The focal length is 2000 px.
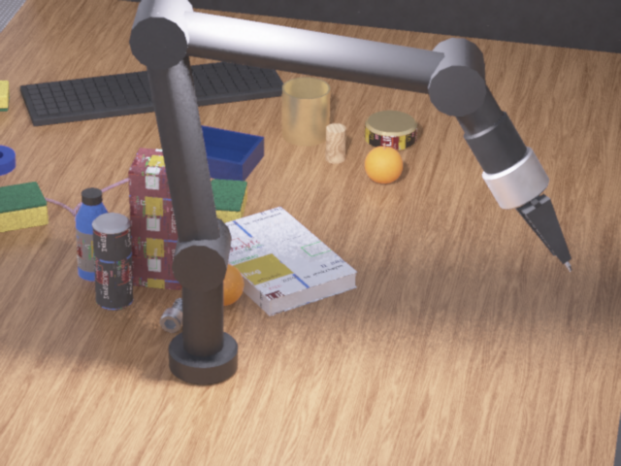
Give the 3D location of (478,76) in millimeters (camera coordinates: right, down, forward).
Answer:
(207, -193, 2455)

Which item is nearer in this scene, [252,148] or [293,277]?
[293,277]

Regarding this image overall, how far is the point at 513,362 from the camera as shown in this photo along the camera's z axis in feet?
8.938

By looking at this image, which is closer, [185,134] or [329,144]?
[185,134]

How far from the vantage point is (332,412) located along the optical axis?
8.596 feet

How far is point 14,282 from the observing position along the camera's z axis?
287.5cm

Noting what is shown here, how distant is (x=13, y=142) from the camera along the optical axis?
3230mm

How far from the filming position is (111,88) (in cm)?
335.9

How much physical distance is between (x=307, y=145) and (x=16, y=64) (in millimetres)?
575

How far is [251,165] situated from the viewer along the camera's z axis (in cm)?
315.4

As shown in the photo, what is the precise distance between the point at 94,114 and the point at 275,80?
0.320m

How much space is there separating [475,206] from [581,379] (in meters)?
0.468

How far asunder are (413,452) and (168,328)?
42.1 cm

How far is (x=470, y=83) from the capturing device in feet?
8.074

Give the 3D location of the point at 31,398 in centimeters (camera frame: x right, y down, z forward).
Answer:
(-36.8, 21.8, 263.4)

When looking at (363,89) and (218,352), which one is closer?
(218,352)

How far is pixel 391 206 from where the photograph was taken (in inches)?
121.14

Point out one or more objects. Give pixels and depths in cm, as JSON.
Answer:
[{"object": "can", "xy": [113, 261], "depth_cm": 276.8}, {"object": "sponge", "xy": [229, 198], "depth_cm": 302.3}]
